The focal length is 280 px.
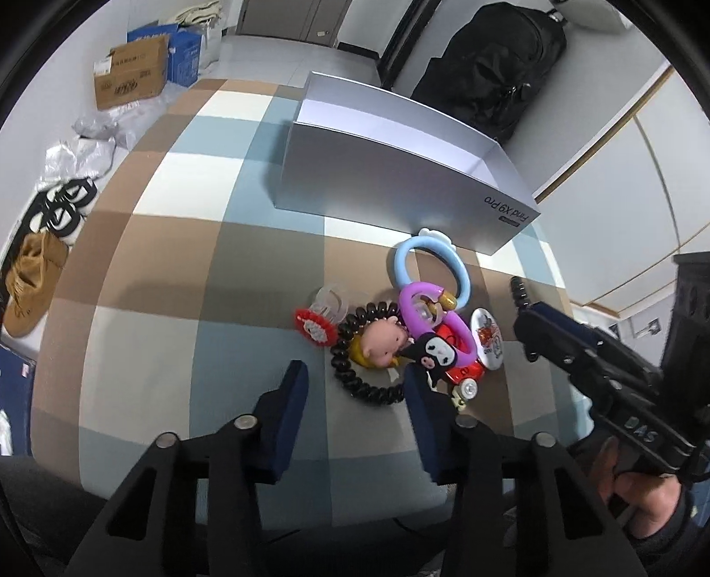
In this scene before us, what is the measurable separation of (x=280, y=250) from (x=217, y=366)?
2.87 inches

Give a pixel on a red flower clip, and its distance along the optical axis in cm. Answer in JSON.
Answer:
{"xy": [315, 329], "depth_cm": 12.3}

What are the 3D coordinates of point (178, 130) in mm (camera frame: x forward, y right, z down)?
(168, -148, -135)

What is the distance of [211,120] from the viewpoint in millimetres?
186

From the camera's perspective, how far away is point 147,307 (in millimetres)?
109

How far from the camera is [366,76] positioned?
1438mm

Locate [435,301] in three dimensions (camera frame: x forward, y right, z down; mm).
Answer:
(150, 45, 7)

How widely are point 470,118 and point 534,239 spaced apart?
0.310m

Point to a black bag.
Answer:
(489,66)

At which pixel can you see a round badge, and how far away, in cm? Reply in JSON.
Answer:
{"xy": [489, 334], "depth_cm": 16.4}

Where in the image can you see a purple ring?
(411, 311)

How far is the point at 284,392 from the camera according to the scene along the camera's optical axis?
0.089 meters

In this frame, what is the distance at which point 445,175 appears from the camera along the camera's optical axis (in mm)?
146

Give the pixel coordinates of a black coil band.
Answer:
(355,383)

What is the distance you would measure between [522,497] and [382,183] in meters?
0.161

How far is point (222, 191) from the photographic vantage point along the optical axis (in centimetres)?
15.7

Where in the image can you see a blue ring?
(462, 278)

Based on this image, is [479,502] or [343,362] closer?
[479,502]

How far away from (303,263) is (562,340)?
0.149 metres

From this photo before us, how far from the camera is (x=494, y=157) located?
0.710 ft

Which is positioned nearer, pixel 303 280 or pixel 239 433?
pixel 239 433

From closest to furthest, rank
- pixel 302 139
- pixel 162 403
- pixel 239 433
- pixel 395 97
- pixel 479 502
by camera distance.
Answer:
pixel 479 502, pixel 239 433, pixel 162 403, pixel 302 139, pixel 395 97

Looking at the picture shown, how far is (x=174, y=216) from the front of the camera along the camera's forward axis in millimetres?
137
